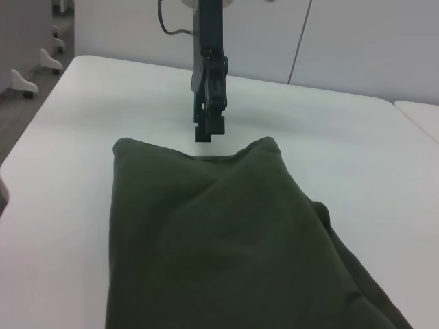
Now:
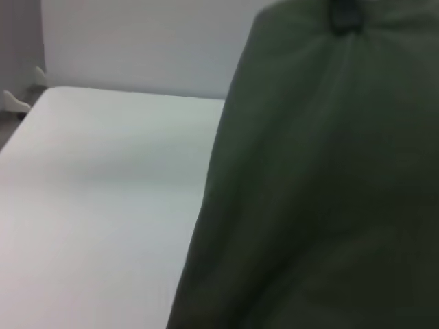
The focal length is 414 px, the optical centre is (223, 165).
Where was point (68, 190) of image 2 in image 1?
[103, 129]
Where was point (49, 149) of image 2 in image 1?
[84, 101]
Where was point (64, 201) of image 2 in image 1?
[101, 136]
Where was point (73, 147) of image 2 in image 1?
[103, 100]
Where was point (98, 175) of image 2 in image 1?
[125, 122]
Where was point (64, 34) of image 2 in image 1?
[93, 10]
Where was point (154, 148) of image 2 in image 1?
[168, 106]
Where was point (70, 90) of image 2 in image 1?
[96, 59]
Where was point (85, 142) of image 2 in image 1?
[112, 98]
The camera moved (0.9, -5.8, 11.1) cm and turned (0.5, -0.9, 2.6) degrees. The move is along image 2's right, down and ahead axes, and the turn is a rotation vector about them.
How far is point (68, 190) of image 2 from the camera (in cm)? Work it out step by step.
Same point in image 1: (103, 129)
Lens distortion: small
With the camera's turn undone = (103, 129) rotated by (-0.5, 0.9, -2.6) degrees = (109, 138)
Parallax in y = 138 - 190 = -52 px
Pixels from centre = 138 - 165 = -27 px
Depth = (focal length * move down - pixels from centre * move ahead) / parallax = (414 * (-5.8) - (-27) * 11.1) / (-52) = (-2401.2 - (-299.7)) / (-52) = -2101.5 / (-52) = 40.4 cm
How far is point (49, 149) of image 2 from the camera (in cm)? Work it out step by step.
Same point in image 1: (84, 101)
Lens distortion: small
With the camera's turn undone = (84, 101) rotated by (-0.5, 0.9, -2.6) degrees = (89, 111)
Parallax in x = 89 - 49 = 40 px
Pixels from centre = 89 - 223 = -134 px
Depth = (focal length * move right - pixels from centre * move ahead) / parallax = (414 * 0.9 - (-134) * 11.1) / 40 = (372.6 - (-1487.4)) / 40 = 1860 / 40 = 46.5 cm
